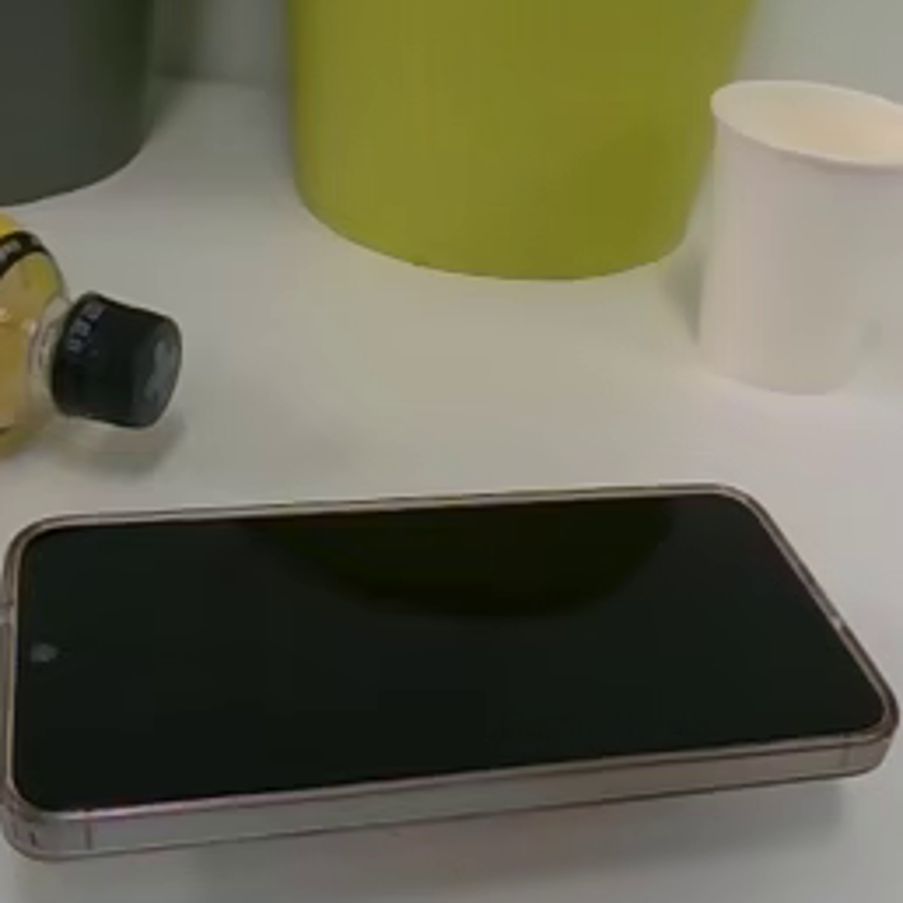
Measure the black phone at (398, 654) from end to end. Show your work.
True span ≈ 16.2 cm
Edge pixels: (2, 694), (834, 611)
Span in the image = √((834 − 2)² + (694 − 611)²) = 836 px
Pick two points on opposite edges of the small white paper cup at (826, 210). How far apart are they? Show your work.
True span ≈ 9.8 cm
Edge pixels: (813, 388), (835, 88)
Span in the image = √((835 − 813)² + (388 − 88)²) = 301 px
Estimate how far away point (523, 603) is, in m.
0.27
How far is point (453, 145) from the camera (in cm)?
46.6
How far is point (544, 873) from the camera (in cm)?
26.4
